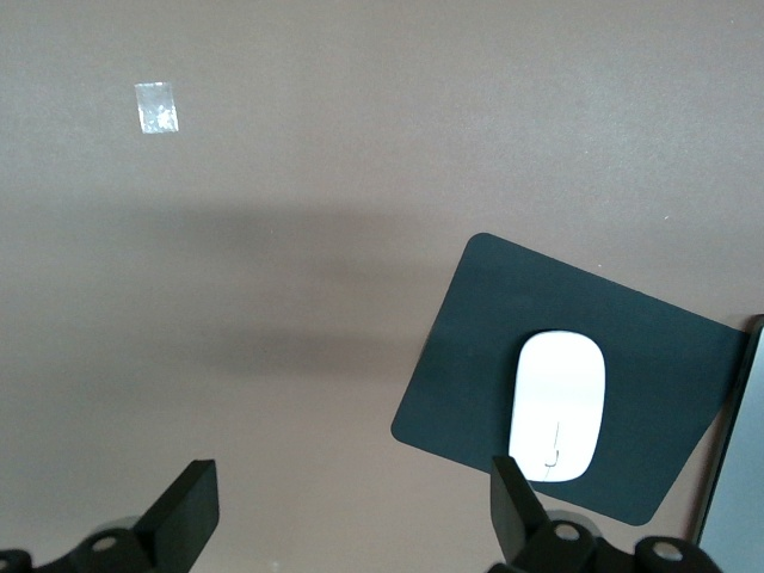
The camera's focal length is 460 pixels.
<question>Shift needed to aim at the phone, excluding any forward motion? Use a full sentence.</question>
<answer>The lateral and vertical move bringing the gripper in line with the phone is 9.5 inches right and 4.1 inches down.</answer>
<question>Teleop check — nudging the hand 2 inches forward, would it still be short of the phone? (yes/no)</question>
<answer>yes</answer>
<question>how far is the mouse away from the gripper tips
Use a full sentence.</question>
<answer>Measured at the fingertips, my distance to the mouse is 6.3 inches.</answer>
